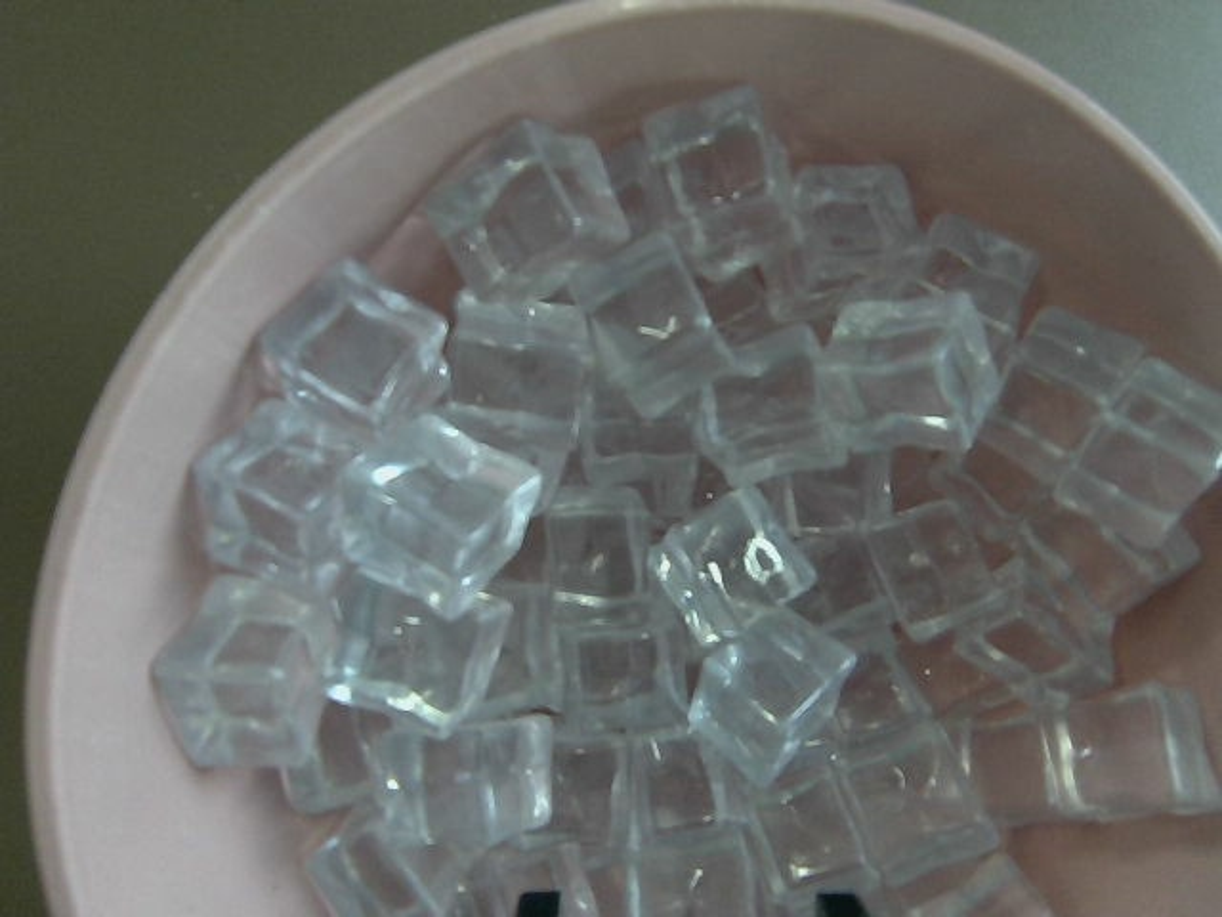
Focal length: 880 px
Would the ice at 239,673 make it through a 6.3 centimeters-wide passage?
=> yes
